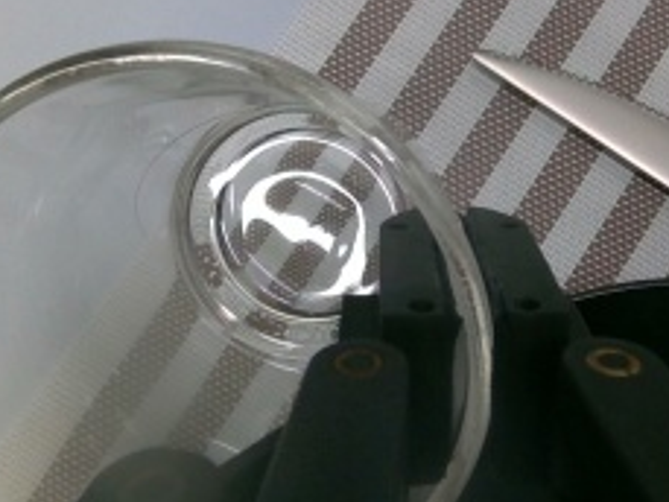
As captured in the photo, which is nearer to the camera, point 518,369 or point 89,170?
point 518,369

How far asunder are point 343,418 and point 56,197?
0.486 ft

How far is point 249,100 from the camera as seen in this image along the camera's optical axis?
178 millimetres

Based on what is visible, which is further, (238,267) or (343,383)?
(238,267)

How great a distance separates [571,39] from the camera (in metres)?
0.175

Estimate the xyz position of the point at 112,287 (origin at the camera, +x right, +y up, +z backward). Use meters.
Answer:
(-0.063, -0.010, -0.189)

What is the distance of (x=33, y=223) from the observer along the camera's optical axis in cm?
18.8

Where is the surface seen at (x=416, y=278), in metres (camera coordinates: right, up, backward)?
(0.012, -0.004, -0.093)

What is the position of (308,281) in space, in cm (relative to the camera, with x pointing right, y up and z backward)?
(-0.7, -0.8, -18.0)

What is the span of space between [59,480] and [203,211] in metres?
0.081

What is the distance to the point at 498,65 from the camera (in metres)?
0.174

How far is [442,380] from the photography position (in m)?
0.084

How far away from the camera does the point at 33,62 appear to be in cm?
18.8

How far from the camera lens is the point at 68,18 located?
18.7cm

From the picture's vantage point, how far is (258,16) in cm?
18.3

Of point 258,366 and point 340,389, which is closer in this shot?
point 340,389

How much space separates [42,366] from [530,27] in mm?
169

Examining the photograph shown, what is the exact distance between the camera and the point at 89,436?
0.183m

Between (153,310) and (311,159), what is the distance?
6.2 centimetres

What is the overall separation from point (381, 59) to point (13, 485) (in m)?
0.155

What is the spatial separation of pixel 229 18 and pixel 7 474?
14.0cm
